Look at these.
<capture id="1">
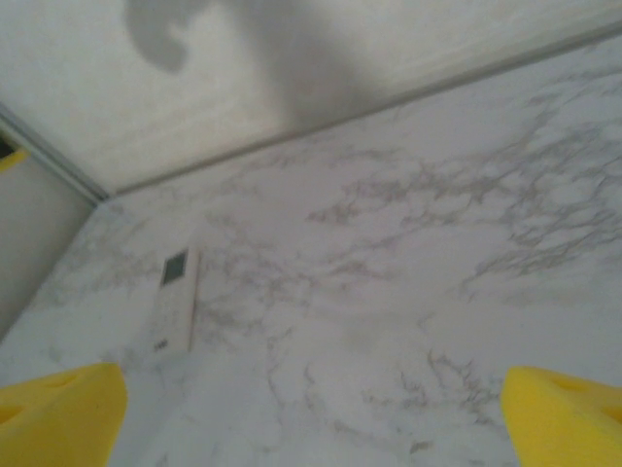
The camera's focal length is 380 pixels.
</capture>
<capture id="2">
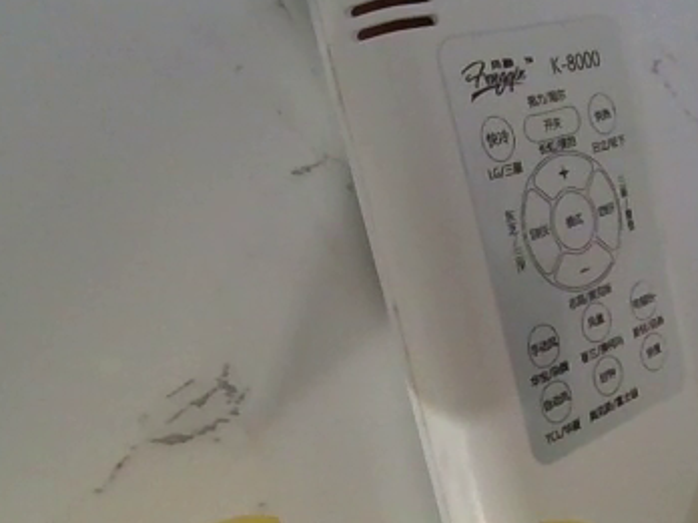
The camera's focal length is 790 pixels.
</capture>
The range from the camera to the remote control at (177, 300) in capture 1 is 0.447 metres.
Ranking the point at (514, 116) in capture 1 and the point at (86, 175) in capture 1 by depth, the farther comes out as the point at (86, 175) in capture 1.
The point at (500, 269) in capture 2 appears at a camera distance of 0.107 metres.
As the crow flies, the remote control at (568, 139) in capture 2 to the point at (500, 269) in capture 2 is 0.023 metres.
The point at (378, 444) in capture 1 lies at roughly 0.256 metres from the camera.
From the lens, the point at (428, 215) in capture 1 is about 0.358 metres away.
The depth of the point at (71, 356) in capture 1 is 0.499 metres.
